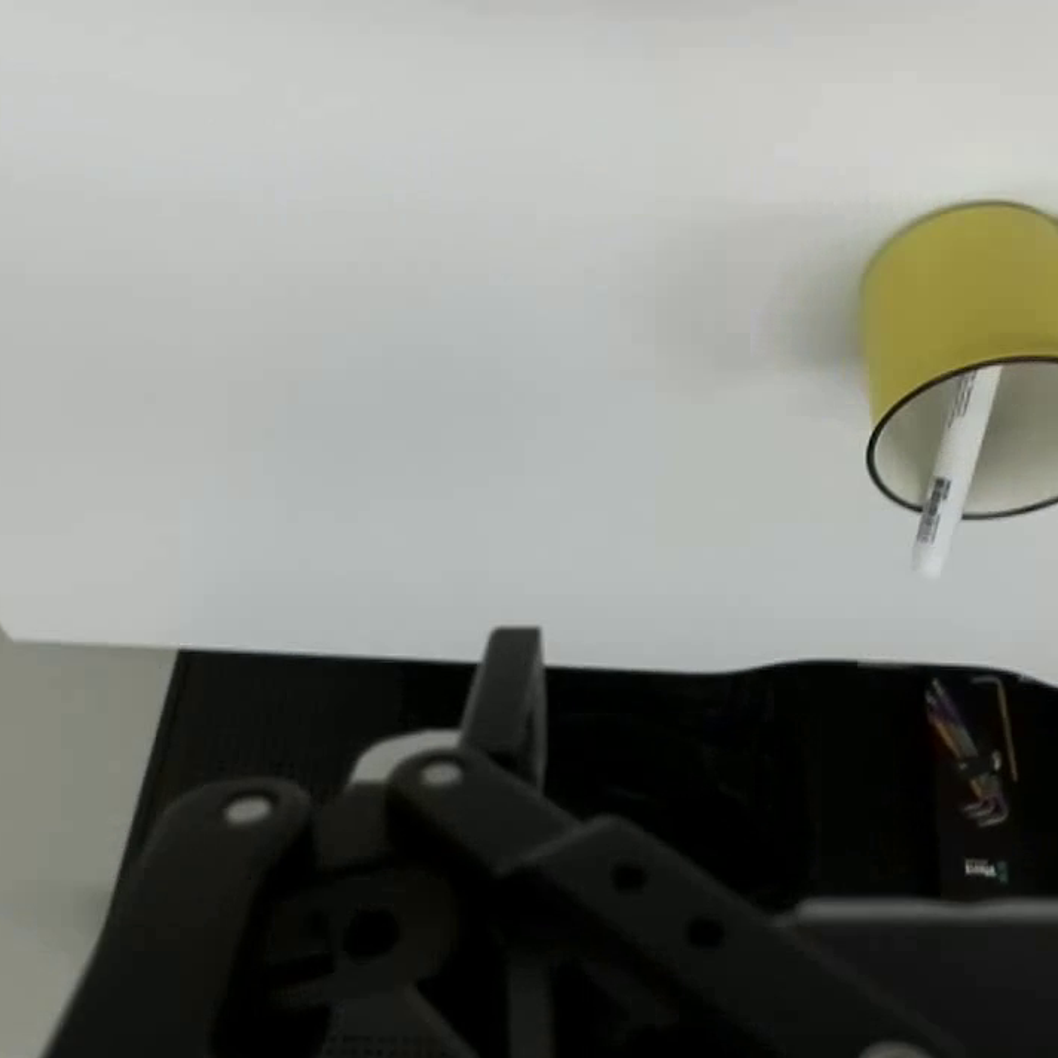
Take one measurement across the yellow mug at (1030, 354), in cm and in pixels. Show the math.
Real size ≈ 11.5 cm
Edge pixels: (1030, 208), (1030, 510)
Size in the image = 510 - 208 = 302 px
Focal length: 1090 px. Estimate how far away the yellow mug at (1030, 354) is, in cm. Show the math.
Distance from the camera = focal length × real size / size in the image = 1090 × 11.5 / 302 = 41.5 cm
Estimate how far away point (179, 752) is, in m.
0.965
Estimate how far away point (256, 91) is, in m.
0.376
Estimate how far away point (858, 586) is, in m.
0.654
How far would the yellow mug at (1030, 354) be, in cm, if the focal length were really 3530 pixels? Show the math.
Distance from the camera = focal length × real size / size in the image = 3530 × 11.5 / 302 = 134.4 cm
